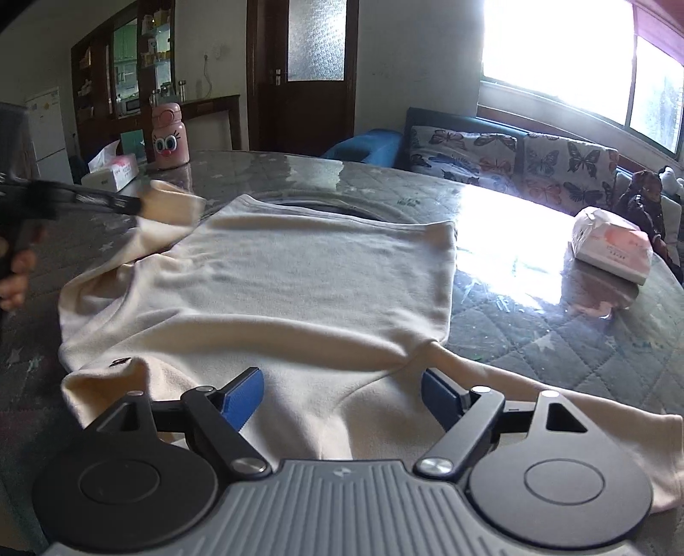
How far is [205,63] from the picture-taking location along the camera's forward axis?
6.170 ft

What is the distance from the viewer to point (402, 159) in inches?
63.55

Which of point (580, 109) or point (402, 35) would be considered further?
point (580, 109)

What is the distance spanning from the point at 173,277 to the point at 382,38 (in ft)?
6.64

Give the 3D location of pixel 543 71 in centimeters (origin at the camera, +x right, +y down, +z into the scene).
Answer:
(159.1, -177.5, 164.3)

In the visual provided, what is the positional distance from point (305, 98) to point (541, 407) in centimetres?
251.0

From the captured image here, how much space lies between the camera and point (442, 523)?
0.04 m

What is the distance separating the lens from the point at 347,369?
18.8 centimetres

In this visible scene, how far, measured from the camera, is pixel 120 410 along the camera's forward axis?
69mm

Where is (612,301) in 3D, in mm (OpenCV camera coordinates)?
(306, 6, 262)

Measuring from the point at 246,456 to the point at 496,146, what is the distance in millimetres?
1835

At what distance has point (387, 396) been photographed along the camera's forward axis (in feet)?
0.56

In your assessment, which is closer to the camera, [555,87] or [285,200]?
[285,200]

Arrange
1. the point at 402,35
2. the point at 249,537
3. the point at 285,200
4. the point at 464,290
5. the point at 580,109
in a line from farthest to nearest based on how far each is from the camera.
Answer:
the point at 580,109 > the point at 402,35 > the point at 285,200 > the point at 464,290 > the point at 249,537

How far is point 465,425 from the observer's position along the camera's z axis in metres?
0.07

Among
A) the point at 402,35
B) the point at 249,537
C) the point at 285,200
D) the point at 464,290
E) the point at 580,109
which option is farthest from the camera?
the point at 580,109

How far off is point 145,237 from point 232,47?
2448mm

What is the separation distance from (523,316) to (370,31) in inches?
81.06

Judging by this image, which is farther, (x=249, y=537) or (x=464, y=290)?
(x=464, y=290)

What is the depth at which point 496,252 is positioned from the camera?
32.6cm

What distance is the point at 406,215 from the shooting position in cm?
38.8

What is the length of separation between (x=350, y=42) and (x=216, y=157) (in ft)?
5.44

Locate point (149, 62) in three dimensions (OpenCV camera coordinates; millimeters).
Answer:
(-1916, -2336, 2066)
